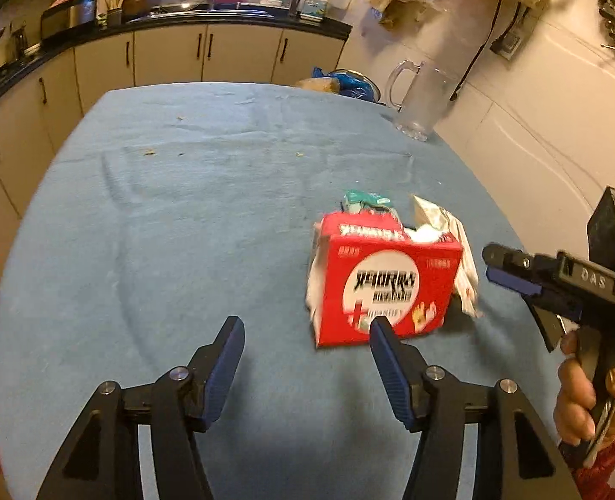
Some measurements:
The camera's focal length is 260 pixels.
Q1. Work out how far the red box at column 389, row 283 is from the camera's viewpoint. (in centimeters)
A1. 16.0 cm.

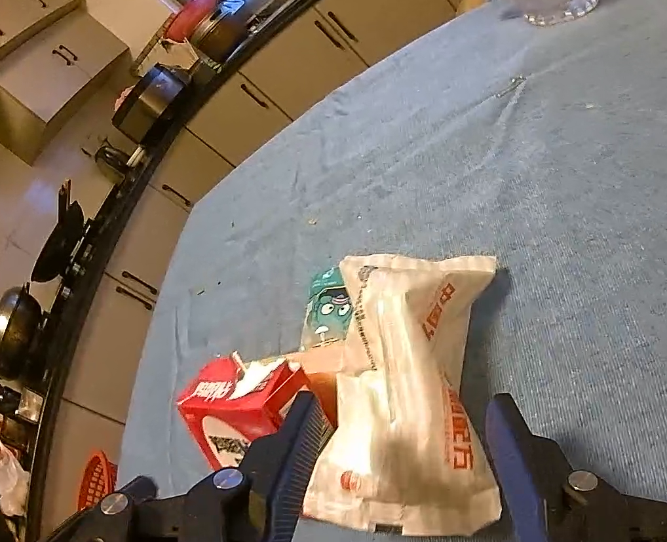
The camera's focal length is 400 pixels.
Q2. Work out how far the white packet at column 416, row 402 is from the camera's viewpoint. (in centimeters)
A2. 13.5 cm.

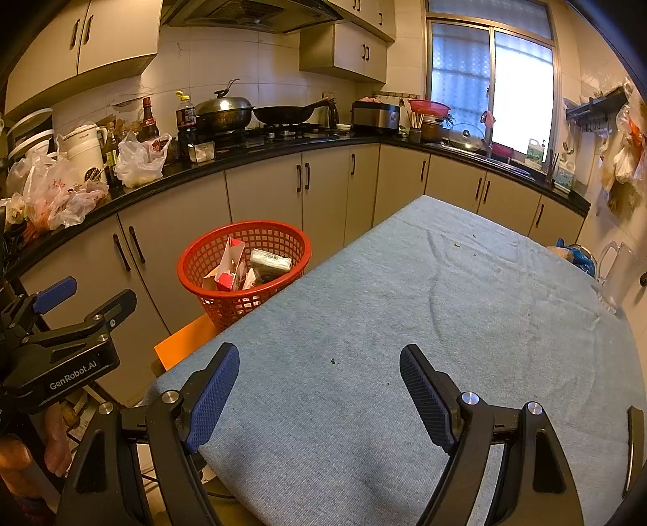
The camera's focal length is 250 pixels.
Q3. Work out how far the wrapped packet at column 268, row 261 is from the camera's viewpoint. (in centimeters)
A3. 30.8 cm.

